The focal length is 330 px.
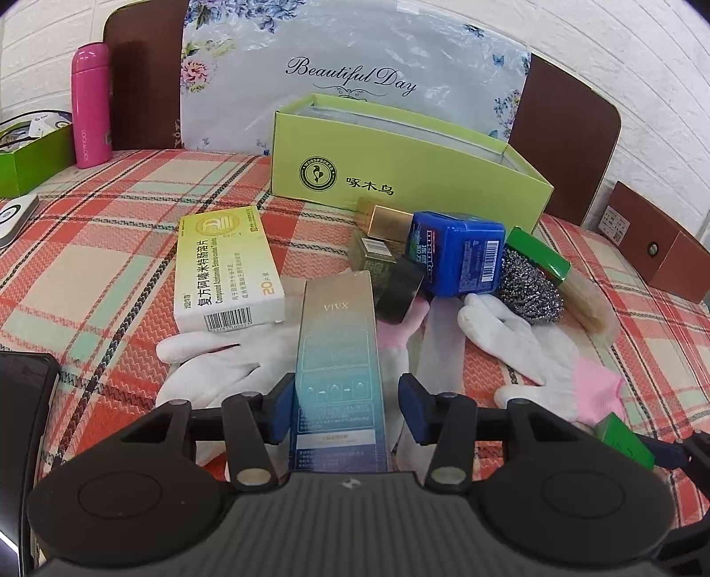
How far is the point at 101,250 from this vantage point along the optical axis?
0.709 feet

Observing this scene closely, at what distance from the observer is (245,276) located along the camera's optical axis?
0.633 ft

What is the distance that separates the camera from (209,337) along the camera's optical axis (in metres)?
0.168

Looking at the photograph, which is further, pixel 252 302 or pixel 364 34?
pixel 364 34

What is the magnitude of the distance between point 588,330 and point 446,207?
0.613 feet

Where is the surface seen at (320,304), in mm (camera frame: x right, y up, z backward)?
(-15, -2, -169)

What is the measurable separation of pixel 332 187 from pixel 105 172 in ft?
1.024

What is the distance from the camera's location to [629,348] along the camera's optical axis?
0.254 metres

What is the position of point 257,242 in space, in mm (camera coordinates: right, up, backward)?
(-64, 40, -221)

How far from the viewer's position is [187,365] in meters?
0.149

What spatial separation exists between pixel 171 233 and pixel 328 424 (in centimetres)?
22.1

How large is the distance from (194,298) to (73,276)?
127 millimetres

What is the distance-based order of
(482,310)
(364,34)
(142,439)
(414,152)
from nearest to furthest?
(142,439) < (482,310) < (414,152) < (364,34)

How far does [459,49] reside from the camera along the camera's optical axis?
1.074 feet

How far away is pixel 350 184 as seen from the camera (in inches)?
11.87

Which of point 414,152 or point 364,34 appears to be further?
point 364,34

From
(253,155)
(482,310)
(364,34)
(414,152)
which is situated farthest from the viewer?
(253,155)

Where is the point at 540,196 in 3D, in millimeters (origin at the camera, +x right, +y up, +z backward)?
(190, 103, -278)

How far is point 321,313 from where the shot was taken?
0.165 m

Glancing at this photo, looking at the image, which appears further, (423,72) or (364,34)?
(423,72)

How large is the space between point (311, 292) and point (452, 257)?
0.326 feet

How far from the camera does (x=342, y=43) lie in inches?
13.01

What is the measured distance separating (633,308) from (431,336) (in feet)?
1.119
